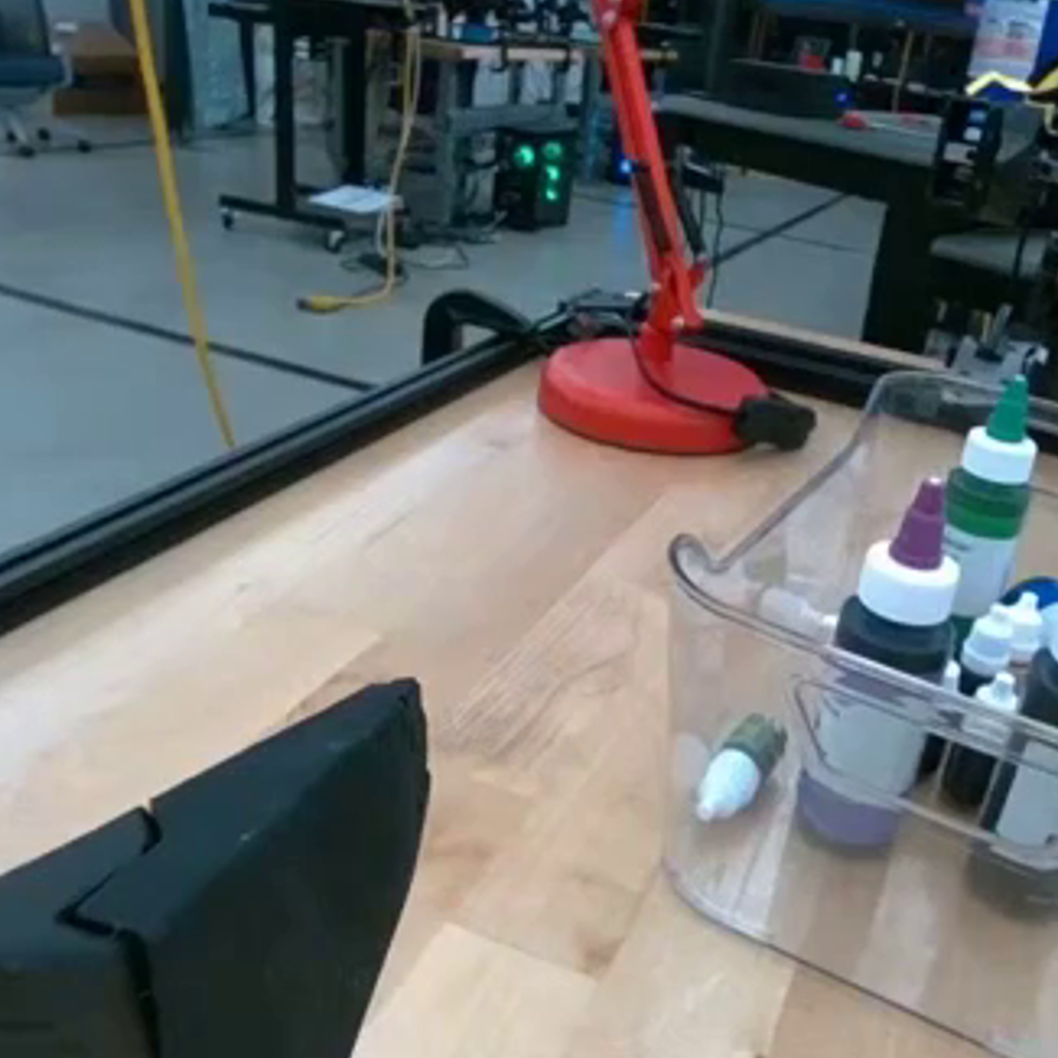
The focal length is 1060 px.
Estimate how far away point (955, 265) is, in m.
0.979
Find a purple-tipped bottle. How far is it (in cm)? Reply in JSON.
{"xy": [890, 623], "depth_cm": 29.3}
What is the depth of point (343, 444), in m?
0.542
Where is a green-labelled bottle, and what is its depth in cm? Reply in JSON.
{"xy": [991, 476], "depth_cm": 39.9}
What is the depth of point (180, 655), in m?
0.378
